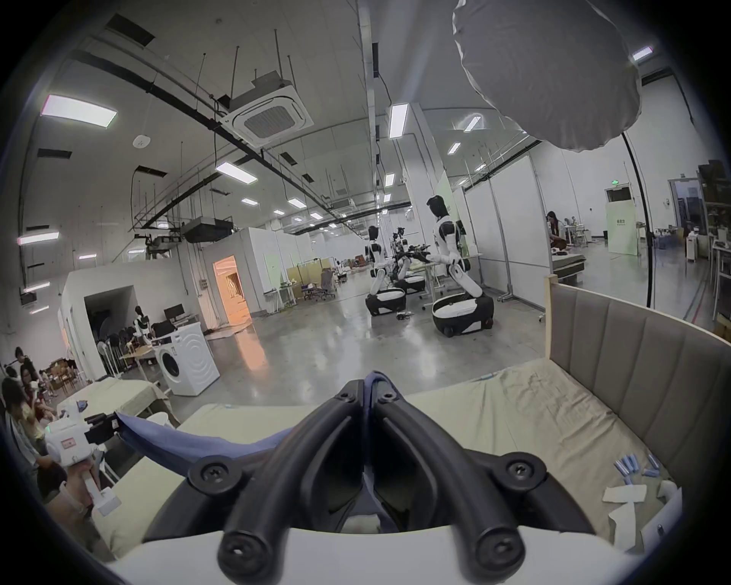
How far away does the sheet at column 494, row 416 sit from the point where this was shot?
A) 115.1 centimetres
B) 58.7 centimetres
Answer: B) 58.7 centimetres
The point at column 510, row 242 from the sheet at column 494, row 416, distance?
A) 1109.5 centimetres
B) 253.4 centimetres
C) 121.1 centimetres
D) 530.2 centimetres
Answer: B) 253.4 centimetres
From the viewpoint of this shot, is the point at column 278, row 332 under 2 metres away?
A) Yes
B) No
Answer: B) No
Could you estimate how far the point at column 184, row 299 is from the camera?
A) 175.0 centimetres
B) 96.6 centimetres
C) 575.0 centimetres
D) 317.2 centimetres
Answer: C) 575.0 centimetres
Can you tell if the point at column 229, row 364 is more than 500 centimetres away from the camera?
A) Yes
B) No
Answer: B) No
